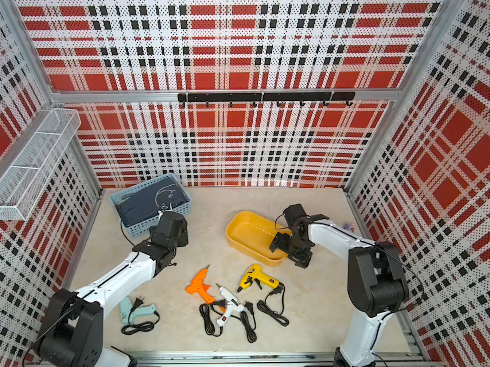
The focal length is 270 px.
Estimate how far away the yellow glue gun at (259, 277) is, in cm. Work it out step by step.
Edge pixels: (258, 264), (260, 290)
Actual size ≈ 9.2 cm
Apparent size = √((260 − 258)² + (290 − 264)²) = 26 px
Distance = focal length × actual size ÷ apparent size = 270 × 9.2 ÷ 26 = 95.5 cm
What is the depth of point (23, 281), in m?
0.797
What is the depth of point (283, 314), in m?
0.864
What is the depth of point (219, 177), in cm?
126.6
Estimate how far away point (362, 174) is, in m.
1.161
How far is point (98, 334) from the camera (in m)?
0.450
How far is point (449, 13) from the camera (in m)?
0.733
